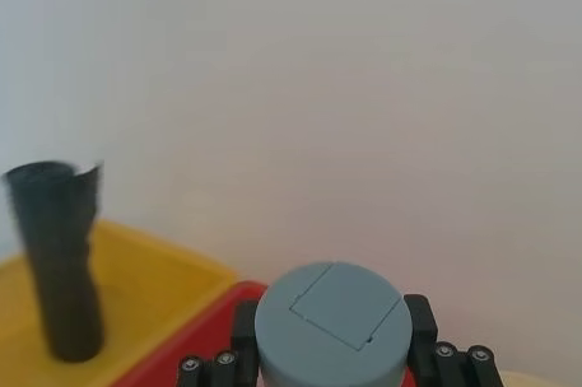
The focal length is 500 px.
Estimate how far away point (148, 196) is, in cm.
55.6
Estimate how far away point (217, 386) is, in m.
0.139
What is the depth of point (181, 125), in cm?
49.8
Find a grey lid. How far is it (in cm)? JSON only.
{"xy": [326, 336], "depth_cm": 15.0}
